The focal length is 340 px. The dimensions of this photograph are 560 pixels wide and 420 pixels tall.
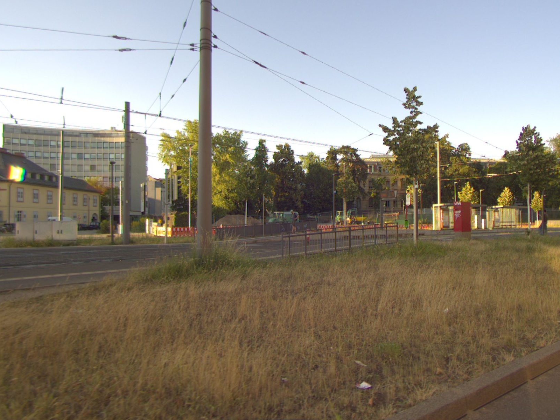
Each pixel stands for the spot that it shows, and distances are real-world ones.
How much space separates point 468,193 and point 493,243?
30365 mm

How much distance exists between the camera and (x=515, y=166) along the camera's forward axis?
723 inches

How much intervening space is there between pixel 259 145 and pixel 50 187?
44.4 metres

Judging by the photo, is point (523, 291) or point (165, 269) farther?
point (165, 269)

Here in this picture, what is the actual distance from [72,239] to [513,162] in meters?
25.4

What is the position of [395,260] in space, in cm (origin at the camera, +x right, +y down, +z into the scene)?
(353, 147, 1038)

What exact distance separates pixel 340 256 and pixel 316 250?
4.63 ft

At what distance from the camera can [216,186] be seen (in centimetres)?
6434

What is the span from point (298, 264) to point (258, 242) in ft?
29.9

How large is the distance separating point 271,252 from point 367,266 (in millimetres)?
4448

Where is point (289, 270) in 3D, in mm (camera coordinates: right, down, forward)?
(263, 1573, 9381)

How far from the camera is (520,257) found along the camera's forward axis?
37.0ft

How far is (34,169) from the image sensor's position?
71.2 metres

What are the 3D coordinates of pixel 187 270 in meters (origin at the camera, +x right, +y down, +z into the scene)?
(-2.20, 1.39, 8.31)

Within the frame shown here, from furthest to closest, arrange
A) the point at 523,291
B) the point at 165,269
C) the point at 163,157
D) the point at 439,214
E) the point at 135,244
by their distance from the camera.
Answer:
1. the point at 163,157
2. the point at 439,214
3. the point at 135,244
4. the point at 165,269
5. the point at 523,291

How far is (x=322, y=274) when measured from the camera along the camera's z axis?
869 centimetres

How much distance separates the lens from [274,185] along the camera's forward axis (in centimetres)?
7598

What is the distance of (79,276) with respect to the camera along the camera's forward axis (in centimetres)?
833

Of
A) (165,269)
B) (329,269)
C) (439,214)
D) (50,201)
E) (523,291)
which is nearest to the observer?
(523,291)

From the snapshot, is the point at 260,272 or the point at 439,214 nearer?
the point at 260,272

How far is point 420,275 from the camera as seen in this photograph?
7.51m

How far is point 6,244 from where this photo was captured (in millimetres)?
18479

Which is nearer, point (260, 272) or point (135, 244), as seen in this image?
point (260, 272)
